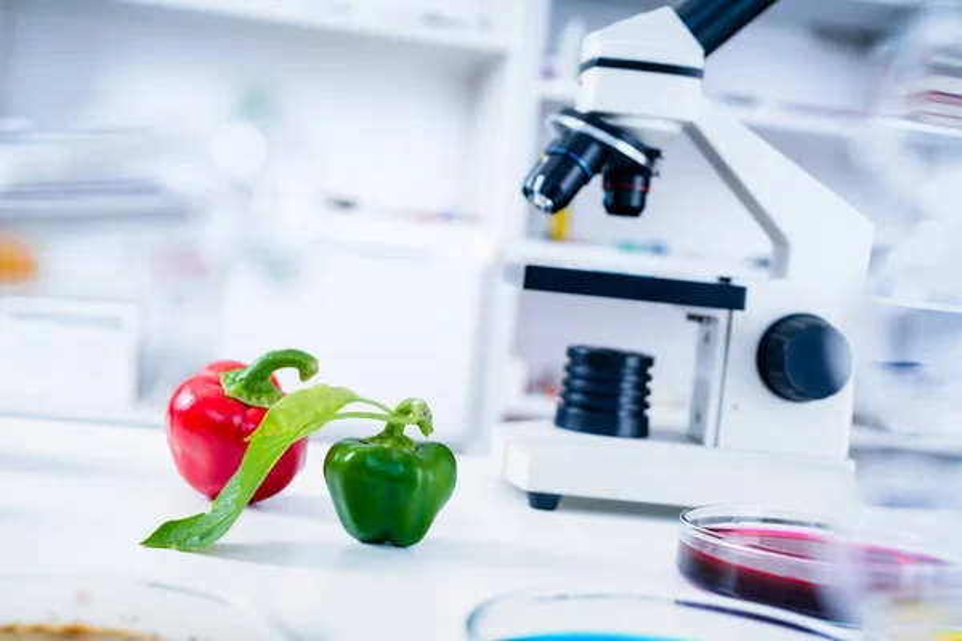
1. between the microscope base and the petri dish near (792, 561) which is further from camera
microscope base
2. Please tell me the depth of the spot at pixel (715, 470) as seen from the camera. Report lengths in centimeters. No need to be exact. Digits only.
72
3. Work out how far the green bell pepper near (390, 481) is from the camera's viewpoint. Report lengths in centimeters. No need to be exact. Digits only.
58
4. Which of the red bell pepper near (231, 420) or the spot at pixel (853, 247) is the shorter distance from the camera?
red bell pepper near (231, 420)
5. Which is closer to where the photo was taken from, the spot at pixel (687, 26) or the spot at pixel (345, 404)?
spot at pixel (345, 404)
6. Work out how far the microscope base near (661, 470) is from the petri dish near (792, 561). Report lengths in centimeters. No need to be exact. Digits only.
16
